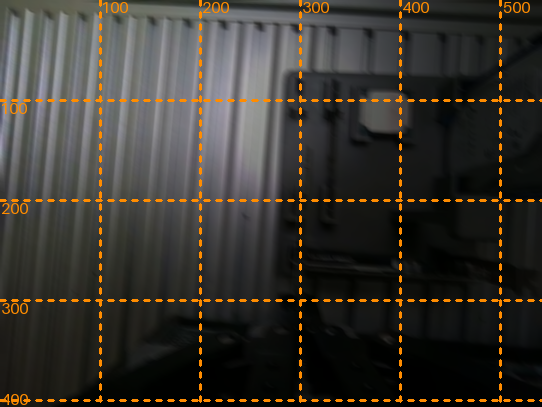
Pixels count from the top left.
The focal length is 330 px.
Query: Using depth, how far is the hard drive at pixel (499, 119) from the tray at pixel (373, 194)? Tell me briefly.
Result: Approximately 12.5 centimeters.
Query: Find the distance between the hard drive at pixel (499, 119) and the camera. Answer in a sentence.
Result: It's about 26.0 centimeters away.
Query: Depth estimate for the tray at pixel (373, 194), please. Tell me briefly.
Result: Around 34.5 centimeters.
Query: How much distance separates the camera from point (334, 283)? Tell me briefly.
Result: 35.1 centimeters from the camera.
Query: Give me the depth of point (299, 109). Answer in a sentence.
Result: It's about 35.2 centimeters away.
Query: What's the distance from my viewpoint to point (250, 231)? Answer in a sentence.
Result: It's about 35.4 centimeters away.
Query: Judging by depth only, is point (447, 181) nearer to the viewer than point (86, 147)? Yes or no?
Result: yes
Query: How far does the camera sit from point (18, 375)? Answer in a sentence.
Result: The depth is 35.5 centimeters.
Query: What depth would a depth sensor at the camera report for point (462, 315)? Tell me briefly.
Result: Depth: 34.4 centimeters.
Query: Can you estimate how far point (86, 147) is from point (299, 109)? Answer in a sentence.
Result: I get 23.7 centimeters.
